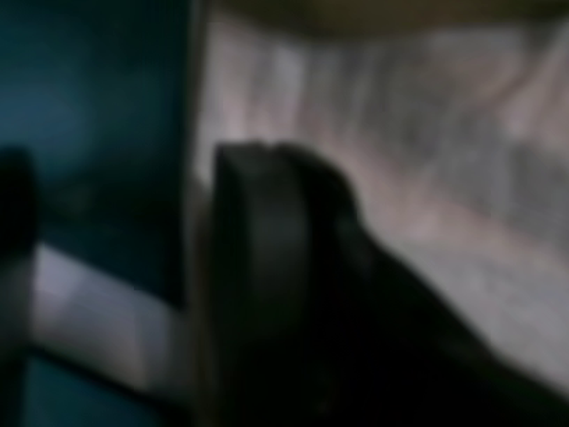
The spot at 523,53 is at a depth of 5.3 inches.
The spot at 495,250 and the spot at 188,62 sit about 2.4 inches from each other.
From the viewpoint of this photo, the spot at 240,24 is 5.0 inches away.
